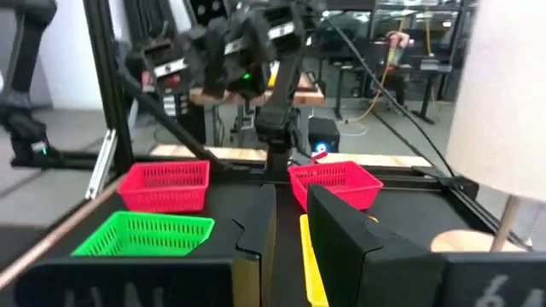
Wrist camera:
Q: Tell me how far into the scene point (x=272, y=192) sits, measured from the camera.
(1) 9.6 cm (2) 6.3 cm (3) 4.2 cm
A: 1
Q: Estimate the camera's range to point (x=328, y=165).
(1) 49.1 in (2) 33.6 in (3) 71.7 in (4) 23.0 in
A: 4
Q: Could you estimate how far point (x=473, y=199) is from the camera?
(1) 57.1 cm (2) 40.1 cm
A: 1
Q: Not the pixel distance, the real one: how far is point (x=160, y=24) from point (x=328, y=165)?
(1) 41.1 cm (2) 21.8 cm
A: 1
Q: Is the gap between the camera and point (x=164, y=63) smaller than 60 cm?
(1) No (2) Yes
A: 2
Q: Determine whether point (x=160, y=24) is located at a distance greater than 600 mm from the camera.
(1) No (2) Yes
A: 1
